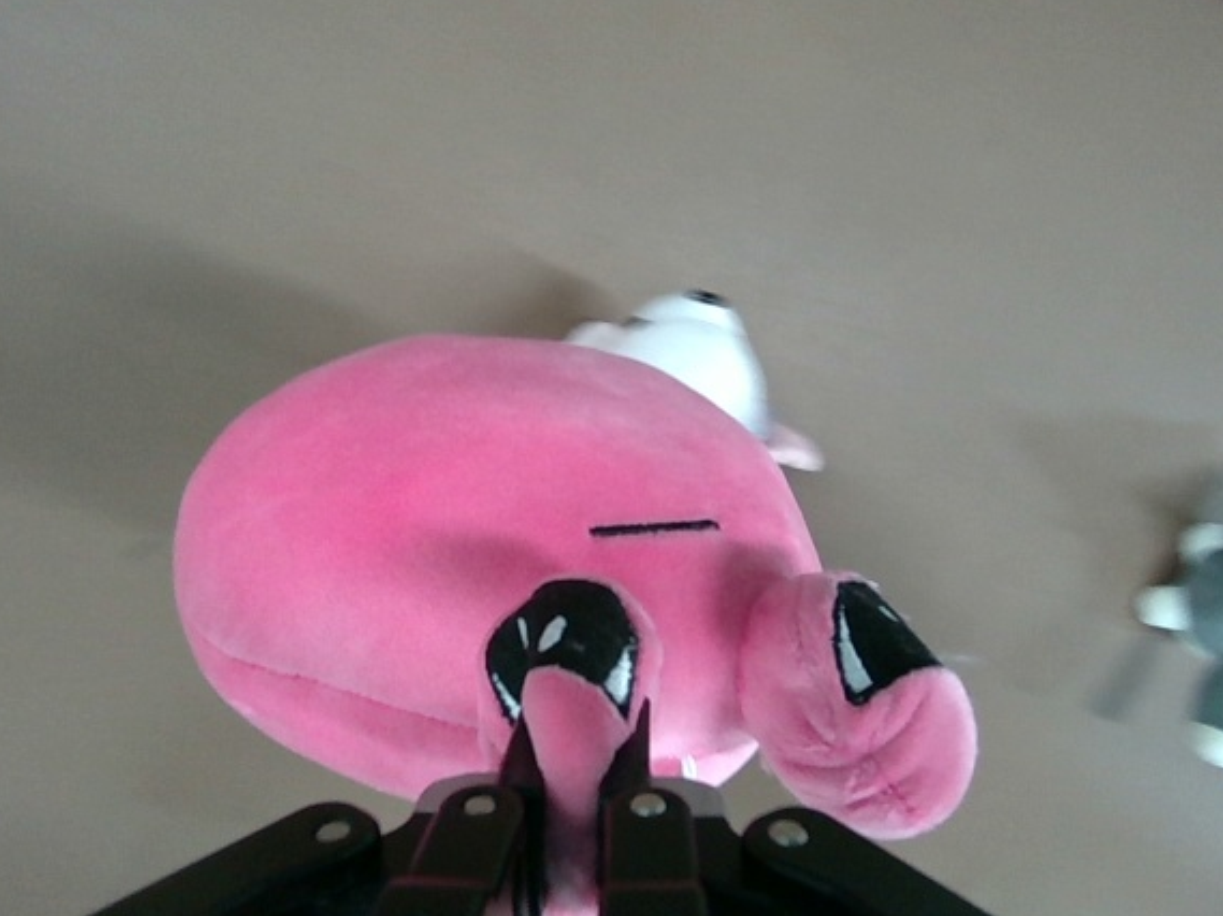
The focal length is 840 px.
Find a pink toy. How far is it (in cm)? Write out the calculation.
Position in the image: (450, 538)
Endpoints: (255, 407), (880, 837)
Size in pixels = √((880 - 255)² + (837 - 407)²) = 759 px
True size ≈ 17.2 cm
Distance = focal length × true size / size in pixels = 840 × 17.2 / 759 = 19.0 cm
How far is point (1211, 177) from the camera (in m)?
0.67
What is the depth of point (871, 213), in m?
0.59
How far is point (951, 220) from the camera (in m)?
0.61
